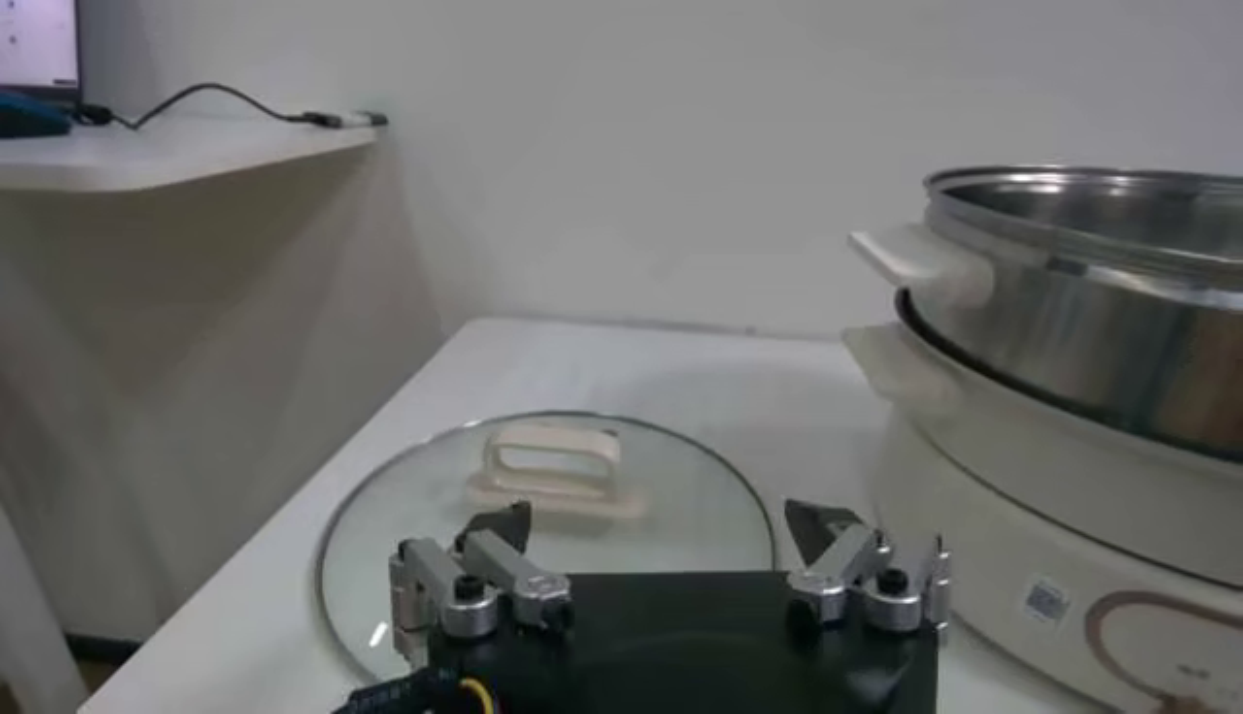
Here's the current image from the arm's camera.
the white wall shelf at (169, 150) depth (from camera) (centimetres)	46
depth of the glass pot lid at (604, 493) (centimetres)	39
